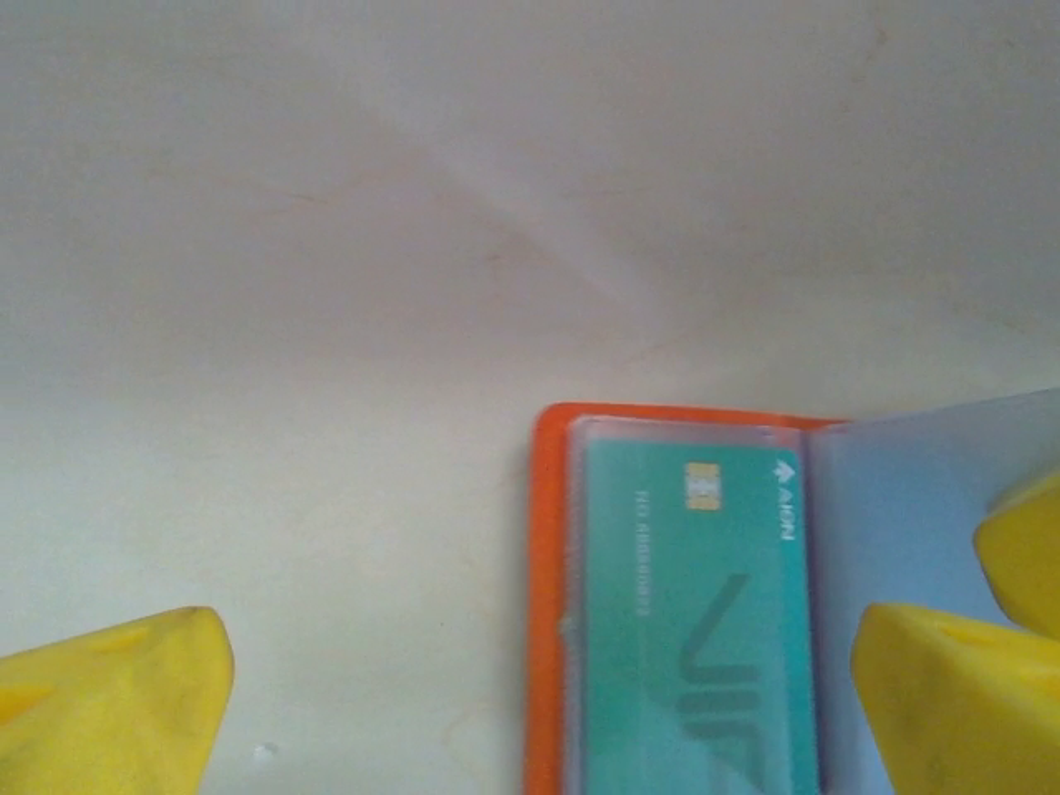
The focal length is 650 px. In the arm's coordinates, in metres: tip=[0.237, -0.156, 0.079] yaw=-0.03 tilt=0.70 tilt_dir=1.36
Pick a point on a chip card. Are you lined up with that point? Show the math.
Chip card: at (696, 648)
Spot straight below the gripper: (503, 604)
Gap right in the image ≈ 0.042 m
Gap up in the image ≈ -0.010 m
Image right, in the arm's axes = (cos(yaw), sin(yaw)) = (cos(-0.03), sin(-0.03)) = (1.000, -0.030)
Image up, in the arm's axes = (-sin(yaw), cos(yaw)) = (0.030, 1.000)
Move = gap right × image right + gap up × image up = 0.042 × (1.000, -0.030) + (-0.010) × (0.030, 1.000) = (0.042, -0.011) m
New position = tip + move = (0.237, -0.156) + (0.042, -0.011) = (0.279, -0.167) m
Distance to move = √(0.042² + (-0.011)²) = 0.043 m
Lined up (within 0.02 m)? 0.043 ≥ 0.02, so no
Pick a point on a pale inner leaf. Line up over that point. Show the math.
Pale inner leaf: at (903, 499)
Spot straight below the gripper: (503, 604)
Gap right in the image ≈ 0.093 m
Gap up in the image ≈ 0.023 m
Image right, in the arm's axes = (cos(yaw), sin(yaw)) = (cos(-0.03), sin(-0.03)) = (1.000, -0.030)
Image up, in the arm's axes = (-sin(yaw), cos(yaw)) = (0.030, 1.000)
Move = gap right × image right + gap up × image up = 0.093 × (1.000, -0.030) + 0.023 × (0.030, 1.000) = (0.094, 0.020) m
New position = tip + move = (0.237, -0.156) + (0.094, 0.020) = (0.331, -0.136) m
Distance to move = √(0.094² + 0.020²) = 0.096 m
Already lined up (within 0.02 m)? 0.096 ≥ 0.02, so no
